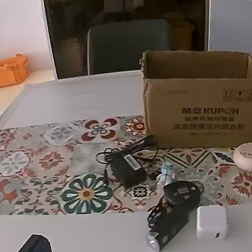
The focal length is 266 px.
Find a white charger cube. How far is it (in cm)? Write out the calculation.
Pixel: (211, 223)
Edge pixels: (212, 205), (212, 239)
Size in pixels = 239 - 205 = 34 px
Actual size ≈ 4.9 cm
Depth = focal length × actual size / size in pixels = 266 × 4.9 / 34 = 38.3 cm
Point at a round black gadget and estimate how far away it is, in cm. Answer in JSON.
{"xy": [183, 192], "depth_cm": 40.2}
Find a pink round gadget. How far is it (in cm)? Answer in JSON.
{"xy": [250, 156], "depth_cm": 44.7}
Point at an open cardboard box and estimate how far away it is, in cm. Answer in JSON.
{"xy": [205, 102], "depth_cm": 44.8}
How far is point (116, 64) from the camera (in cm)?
111.3
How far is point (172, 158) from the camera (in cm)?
50.4
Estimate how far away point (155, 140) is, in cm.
50.4
